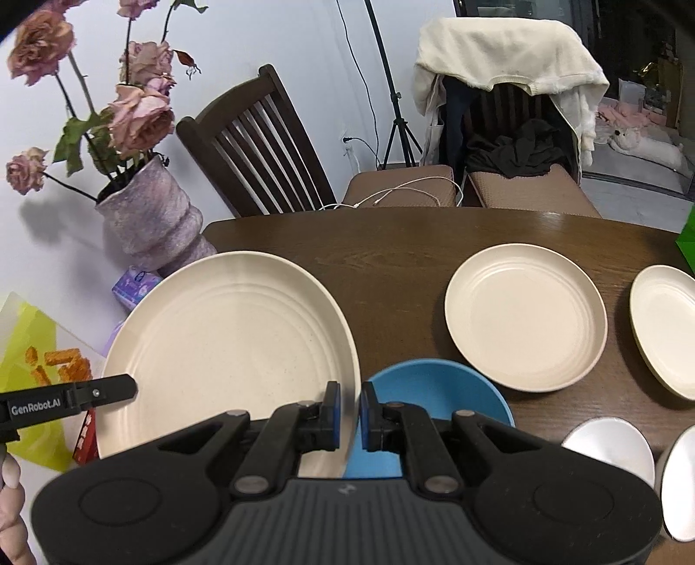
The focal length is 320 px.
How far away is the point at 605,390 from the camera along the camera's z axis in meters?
0.27

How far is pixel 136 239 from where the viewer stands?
1.300 feet

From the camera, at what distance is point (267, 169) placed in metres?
0.82

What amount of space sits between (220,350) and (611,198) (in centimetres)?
214.0

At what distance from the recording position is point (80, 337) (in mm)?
410

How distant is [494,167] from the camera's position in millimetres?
906

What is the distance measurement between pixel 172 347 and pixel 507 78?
3.806ft

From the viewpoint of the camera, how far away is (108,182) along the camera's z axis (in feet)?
1.40

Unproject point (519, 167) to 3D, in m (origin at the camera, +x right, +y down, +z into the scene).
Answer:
(0.561, -0.479, 0.876)

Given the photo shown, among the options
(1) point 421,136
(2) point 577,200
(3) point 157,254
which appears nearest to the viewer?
(3) point 157,254

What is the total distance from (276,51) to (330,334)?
109.4cm

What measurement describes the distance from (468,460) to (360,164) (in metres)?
1.59

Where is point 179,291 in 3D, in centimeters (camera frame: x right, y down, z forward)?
(-11.6, -1.6, 20.1)

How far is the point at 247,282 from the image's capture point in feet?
0.65

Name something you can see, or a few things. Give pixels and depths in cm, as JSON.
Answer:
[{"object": "table", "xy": [391, 256], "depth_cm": 46.3}, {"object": "large cream plate", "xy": [226, 343], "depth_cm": 19.2}, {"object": "counter", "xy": [412, 256], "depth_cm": 45.2}, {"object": "blue bowl", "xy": [438, 391], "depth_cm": 28.5}]

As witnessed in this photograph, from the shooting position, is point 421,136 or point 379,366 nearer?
point 379,366

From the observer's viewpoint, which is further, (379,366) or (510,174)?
(510,174)

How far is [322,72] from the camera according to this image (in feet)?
3.52
